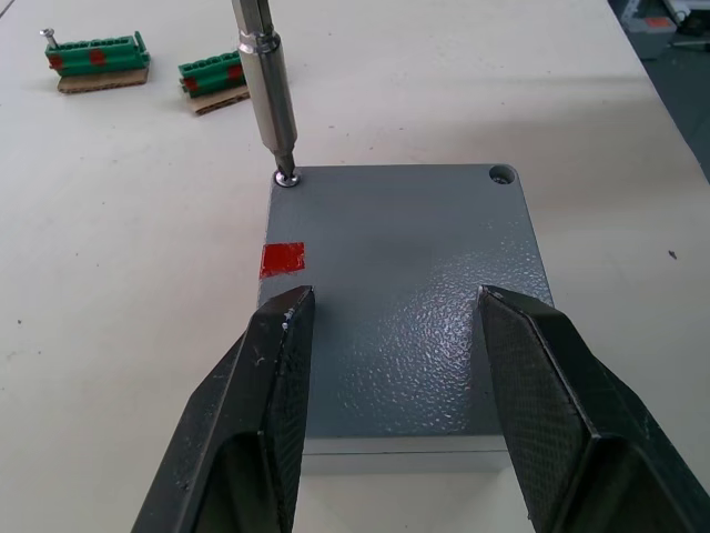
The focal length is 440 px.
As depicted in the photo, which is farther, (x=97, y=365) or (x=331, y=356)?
(x=97, y=365)

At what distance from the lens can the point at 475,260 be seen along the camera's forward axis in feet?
0.348

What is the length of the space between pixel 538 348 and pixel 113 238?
0.570ft

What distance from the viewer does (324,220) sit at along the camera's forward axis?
4.54 inches

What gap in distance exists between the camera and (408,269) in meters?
0.109

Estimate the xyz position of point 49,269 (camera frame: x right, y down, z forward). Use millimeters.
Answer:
(-122, 3, 173)

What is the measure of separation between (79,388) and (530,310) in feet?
0.494

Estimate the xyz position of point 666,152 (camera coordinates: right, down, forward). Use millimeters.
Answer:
(157, -55, 216)

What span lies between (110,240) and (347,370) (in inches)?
5.38

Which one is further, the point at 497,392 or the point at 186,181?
the point at 186,181

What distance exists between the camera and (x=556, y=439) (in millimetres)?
62

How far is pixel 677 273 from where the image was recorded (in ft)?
0.575

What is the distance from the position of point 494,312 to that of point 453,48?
0.223m

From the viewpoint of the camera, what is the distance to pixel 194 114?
0.737 feet

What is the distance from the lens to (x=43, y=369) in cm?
15.3

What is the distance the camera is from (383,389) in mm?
93

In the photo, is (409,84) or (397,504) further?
(409,84)
